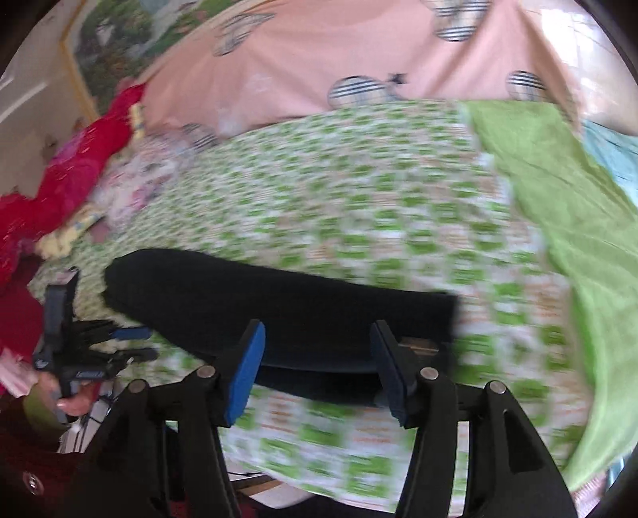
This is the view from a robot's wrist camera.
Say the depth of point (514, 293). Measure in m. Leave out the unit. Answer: 0.169
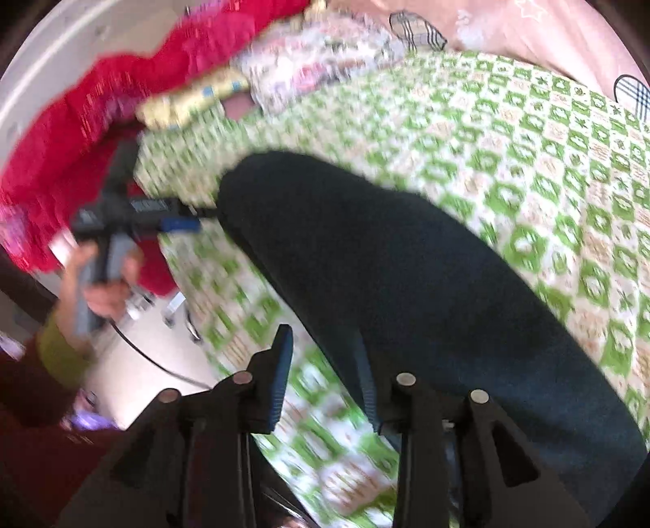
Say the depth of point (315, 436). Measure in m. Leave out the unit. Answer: 0.157
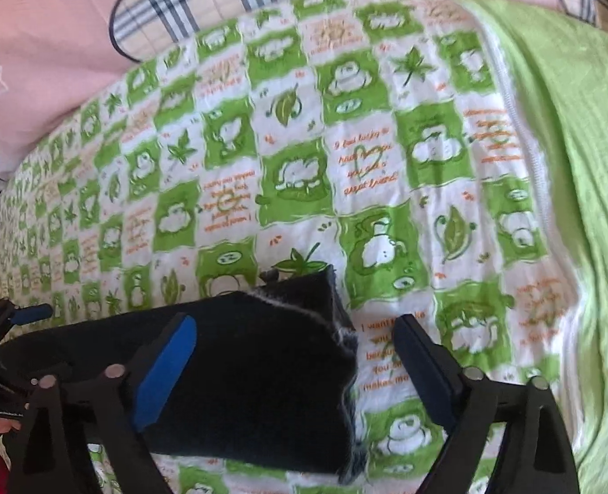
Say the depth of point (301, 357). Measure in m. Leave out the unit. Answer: 0.106
